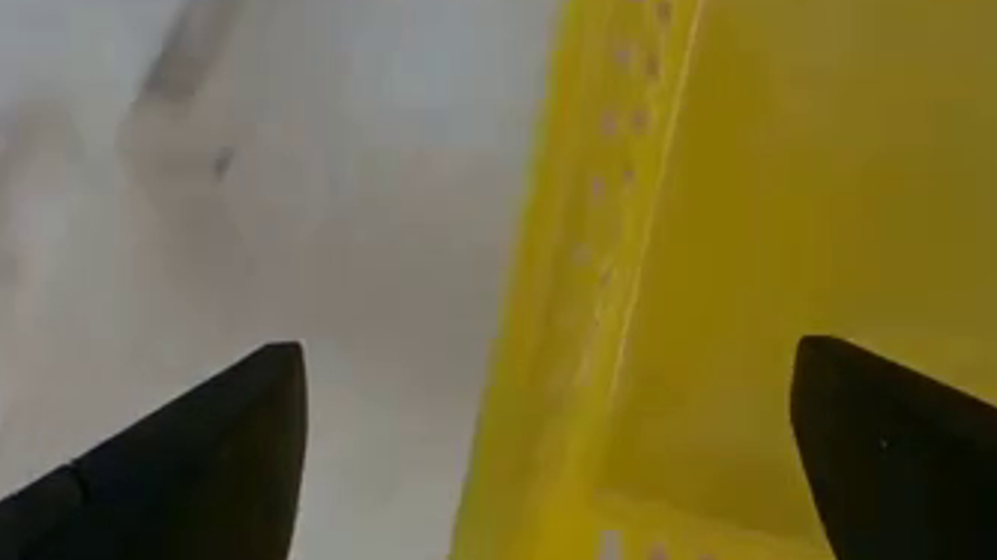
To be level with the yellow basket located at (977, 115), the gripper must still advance 3.7 centimetres.
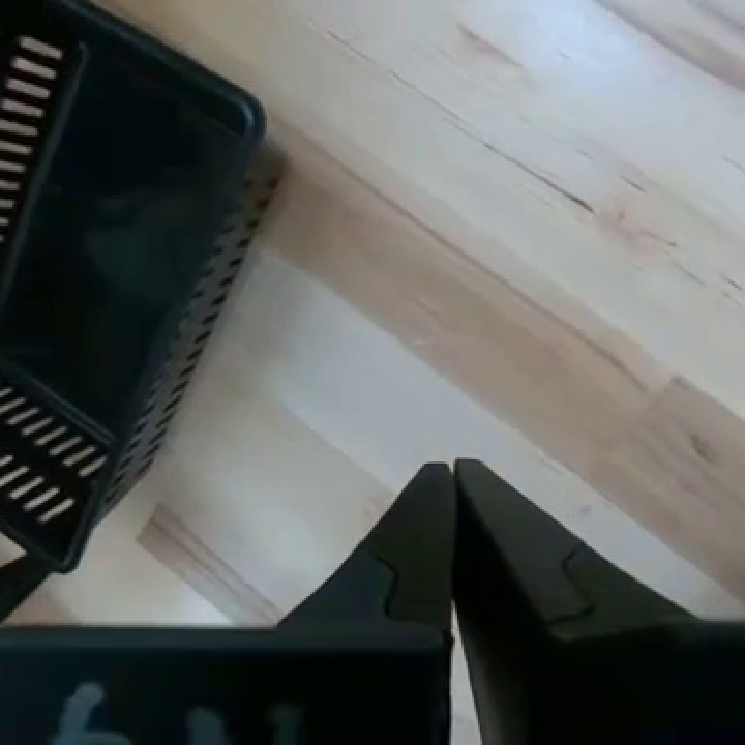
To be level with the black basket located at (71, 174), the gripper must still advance 15.4 centimetres.
